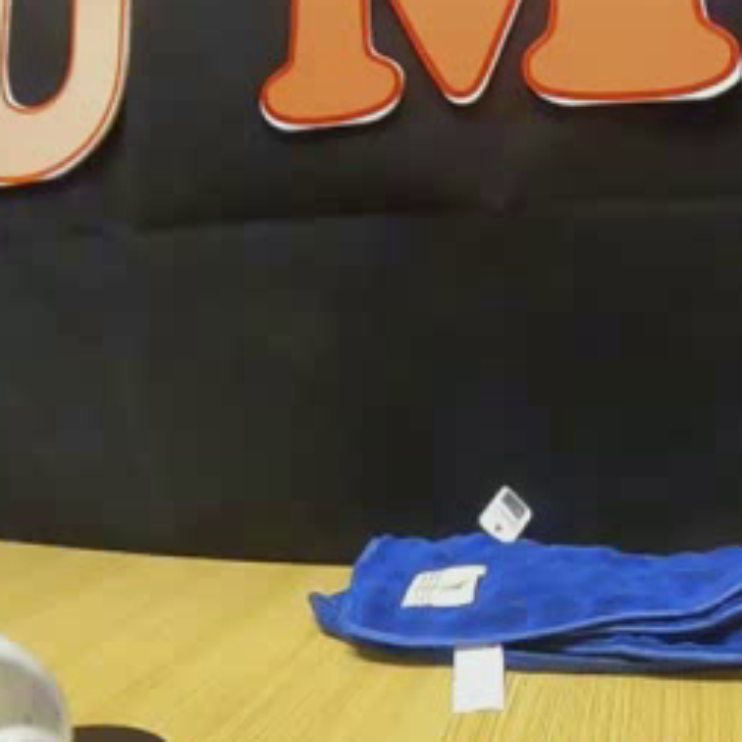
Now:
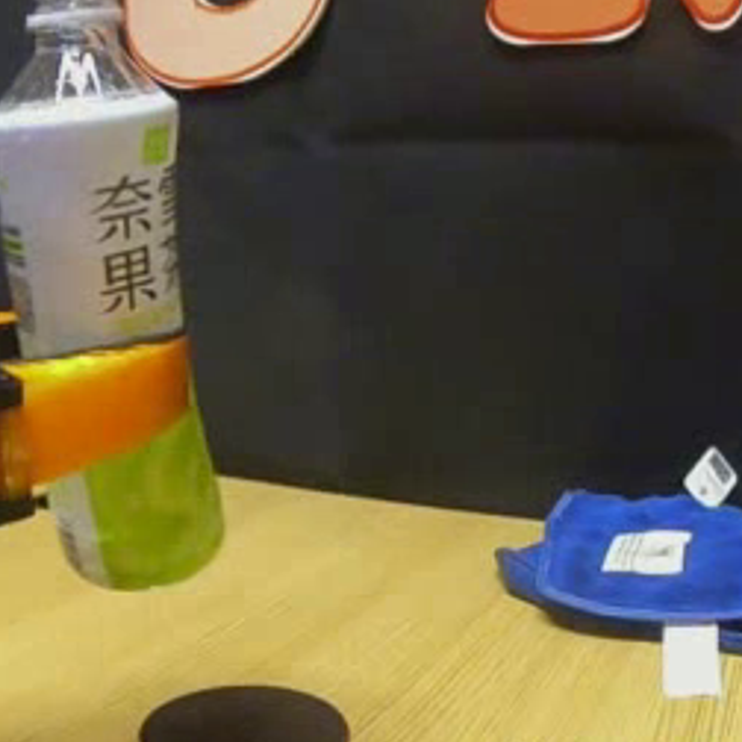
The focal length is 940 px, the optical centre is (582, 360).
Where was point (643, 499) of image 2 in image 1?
[444, 539]
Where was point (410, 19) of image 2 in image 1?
[195, 110]
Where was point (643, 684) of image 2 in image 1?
[434, 703]
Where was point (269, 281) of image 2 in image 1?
[89, 361]
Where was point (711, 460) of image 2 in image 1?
[504, 499]
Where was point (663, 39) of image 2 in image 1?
[418, 115]
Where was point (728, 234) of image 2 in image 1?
[488, 289]
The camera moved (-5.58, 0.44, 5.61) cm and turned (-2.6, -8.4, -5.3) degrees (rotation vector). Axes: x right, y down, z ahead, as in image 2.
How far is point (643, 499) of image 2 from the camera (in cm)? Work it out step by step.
Same point in image 1: (444, 539)
Lens distortion: too large to triangulate
Depth ≈ 63.6 cm
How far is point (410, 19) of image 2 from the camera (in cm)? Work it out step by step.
Same point in image 1: (195, 110)
Lens distortion: too large to triangulate
Depth ≈ 61.2 cm
